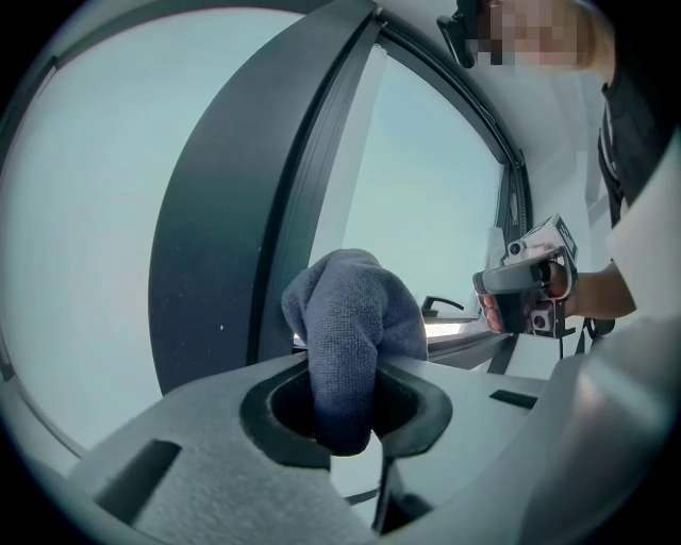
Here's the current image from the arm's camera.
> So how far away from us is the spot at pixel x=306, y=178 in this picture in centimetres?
Relative to the camera, the spot at pixel x=306, y=178 sits at a depth of 12.0 cm.
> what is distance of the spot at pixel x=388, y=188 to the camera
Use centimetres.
The estimated depth of the spot at pixel x=388, y=188 from the camera is 34.8 cm.
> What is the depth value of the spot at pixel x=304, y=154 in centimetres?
From where the picture was taken, the spot at pixel x=304, y=154 is about 11.6 cm away.
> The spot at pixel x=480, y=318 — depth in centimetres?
The range from the camera to the spot at pixel x=480, y=318 is 58.1 cm.
